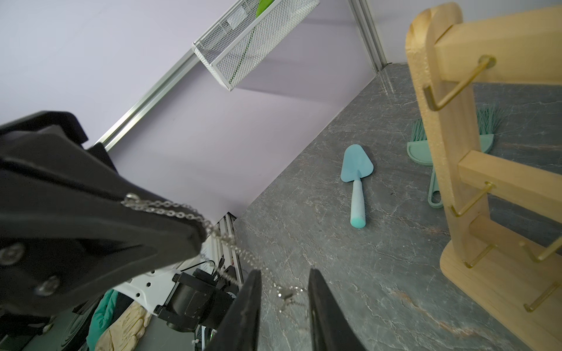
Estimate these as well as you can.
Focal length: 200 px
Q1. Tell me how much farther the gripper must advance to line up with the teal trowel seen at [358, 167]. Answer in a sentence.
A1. Measured along the approach axis, the fingertips are short of the teal trowel seen at [358, 167] by 13.1in.

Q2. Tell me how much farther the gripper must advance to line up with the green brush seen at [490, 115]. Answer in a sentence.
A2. Measured along the approach axis, the fingertips are short of the green brush seen at [490, 115] by 10.8in.

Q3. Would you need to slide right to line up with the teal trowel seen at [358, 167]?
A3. Yes.

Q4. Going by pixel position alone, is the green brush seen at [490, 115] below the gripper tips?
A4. No.

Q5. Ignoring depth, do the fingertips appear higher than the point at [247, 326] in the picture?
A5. Yes.

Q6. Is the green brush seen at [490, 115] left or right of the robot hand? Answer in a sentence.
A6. For alignment with the green brush seen at [490, 115], the direction of travel is right.

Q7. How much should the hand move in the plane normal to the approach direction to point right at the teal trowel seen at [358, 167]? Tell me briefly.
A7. Move 6.5in right and 4.0in down.

